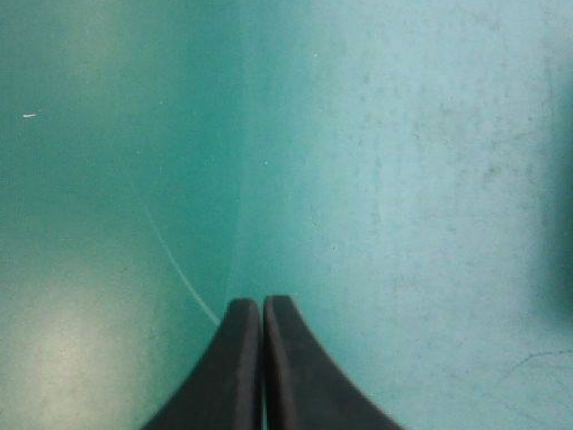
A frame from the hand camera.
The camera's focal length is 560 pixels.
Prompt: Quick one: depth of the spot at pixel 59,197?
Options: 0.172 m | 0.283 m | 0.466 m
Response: 0.283 m

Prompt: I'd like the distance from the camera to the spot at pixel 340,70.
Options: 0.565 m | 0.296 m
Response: 0.296 m

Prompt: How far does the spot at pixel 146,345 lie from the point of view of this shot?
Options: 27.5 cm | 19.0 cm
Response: 27.5 cm

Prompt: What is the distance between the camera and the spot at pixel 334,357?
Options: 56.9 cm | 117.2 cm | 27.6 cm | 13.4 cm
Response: 27.6 cm

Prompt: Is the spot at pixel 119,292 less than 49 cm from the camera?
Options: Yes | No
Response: Yes

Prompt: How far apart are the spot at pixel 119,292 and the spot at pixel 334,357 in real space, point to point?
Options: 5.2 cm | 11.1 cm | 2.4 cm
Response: 11.1 cm

